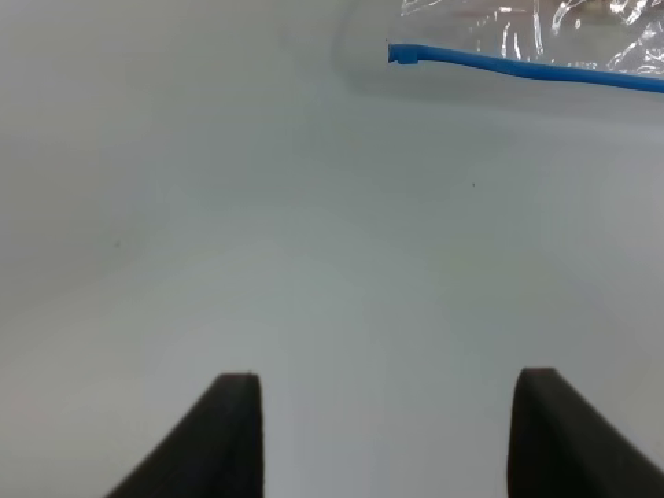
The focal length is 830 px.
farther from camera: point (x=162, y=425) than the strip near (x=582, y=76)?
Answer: nope
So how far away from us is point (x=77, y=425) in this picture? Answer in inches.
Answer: ~14.3 in
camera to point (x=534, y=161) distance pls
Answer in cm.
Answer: ~46.8 cm
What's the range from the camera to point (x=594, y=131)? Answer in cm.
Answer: ~48.5 cm
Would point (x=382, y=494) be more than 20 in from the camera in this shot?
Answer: nope
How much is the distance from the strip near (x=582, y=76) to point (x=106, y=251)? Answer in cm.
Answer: ~29.9 cm
